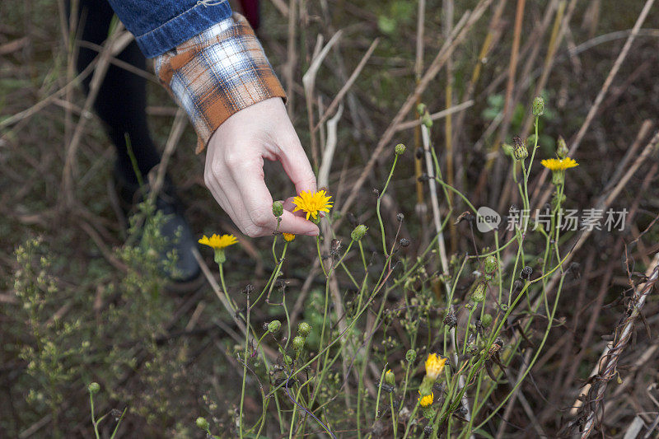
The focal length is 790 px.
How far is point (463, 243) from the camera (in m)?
0.95
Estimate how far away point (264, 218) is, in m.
0.64
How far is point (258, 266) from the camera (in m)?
1.06
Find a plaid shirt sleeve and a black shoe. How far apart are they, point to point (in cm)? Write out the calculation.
Plaid shirt sleeve: at (217, 74), depth ≈ 67.9 cm
Black shoe: at (168, 231), depth ≈ 109.8 cm
Gap in the image plane ≈ 19.1 cm
Depth gap = 109.8 − 67.9 = 41.9 cm
Distance = √(gap in the image plane² + depth gap²) = √(19.1² + 41.9²) = 46.0 cm
